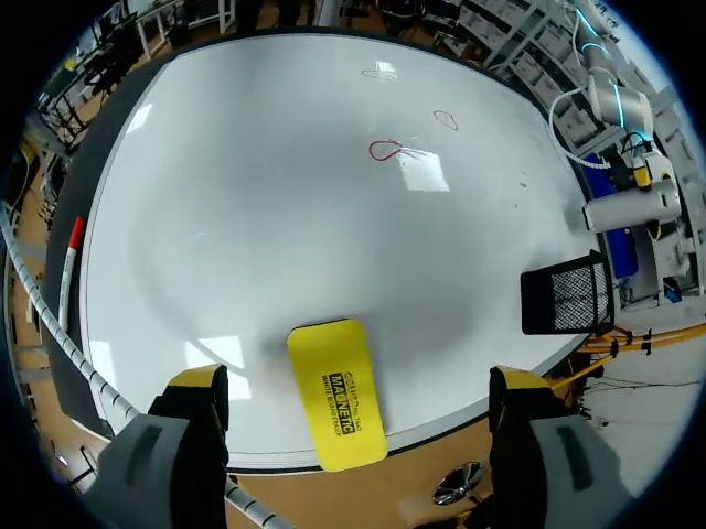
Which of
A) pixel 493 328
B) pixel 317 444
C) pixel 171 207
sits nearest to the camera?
pixel 317 444

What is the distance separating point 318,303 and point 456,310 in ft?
0.388

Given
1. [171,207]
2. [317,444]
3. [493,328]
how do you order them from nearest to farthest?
[317,444] < [171,207] < [493,328]

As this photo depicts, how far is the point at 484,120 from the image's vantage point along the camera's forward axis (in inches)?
10.74

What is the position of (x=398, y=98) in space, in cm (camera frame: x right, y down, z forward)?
(5.1, -21.7, 23.4)

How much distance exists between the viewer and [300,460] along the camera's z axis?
0.445 ft

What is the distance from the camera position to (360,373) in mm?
136

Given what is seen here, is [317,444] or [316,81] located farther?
[316,81]

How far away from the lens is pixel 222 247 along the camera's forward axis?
0.156 m

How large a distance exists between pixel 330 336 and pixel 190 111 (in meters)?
0.290

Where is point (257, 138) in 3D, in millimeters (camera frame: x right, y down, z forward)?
(-96, -125, 180)

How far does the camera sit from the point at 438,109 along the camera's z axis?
24.7 cm

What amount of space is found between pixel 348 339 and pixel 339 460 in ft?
0.289

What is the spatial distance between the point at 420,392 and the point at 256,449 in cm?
14.3

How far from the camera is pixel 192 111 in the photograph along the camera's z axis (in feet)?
0.557

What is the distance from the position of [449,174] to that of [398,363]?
0.194 m

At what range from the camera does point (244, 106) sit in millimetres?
185

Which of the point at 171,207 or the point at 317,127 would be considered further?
the point at 317,127

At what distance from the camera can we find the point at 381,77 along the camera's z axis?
0.784ft

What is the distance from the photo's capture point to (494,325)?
0.198m

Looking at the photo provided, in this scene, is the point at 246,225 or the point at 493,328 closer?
the point at 246,225

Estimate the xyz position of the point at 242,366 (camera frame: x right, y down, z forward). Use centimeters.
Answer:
(-8.4, 7.0, 14.3)

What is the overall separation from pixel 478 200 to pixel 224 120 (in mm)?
288
